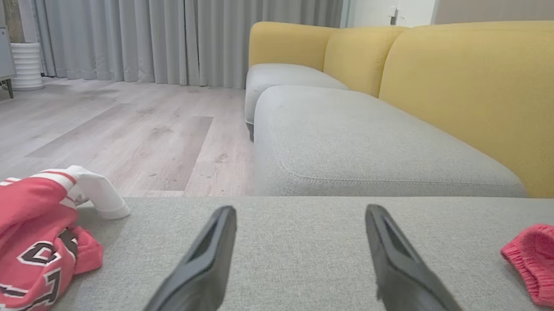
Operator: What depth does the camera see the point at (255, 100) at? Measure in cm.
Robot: 182.2 cm.
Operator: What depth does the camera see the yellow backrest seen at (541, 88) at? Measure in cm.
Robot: 71.5 cm.
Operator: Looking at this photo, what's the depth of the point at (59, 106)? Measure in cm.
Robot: 235.5 cm.
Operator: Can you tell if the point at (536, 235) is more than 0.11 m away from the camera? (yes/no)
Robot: Yes.
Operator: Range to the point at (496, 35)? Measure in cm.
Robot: 91.7 cm.
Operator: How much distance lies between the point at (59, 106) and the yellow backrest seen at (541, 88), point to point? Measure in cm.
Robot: 265.1 cm.
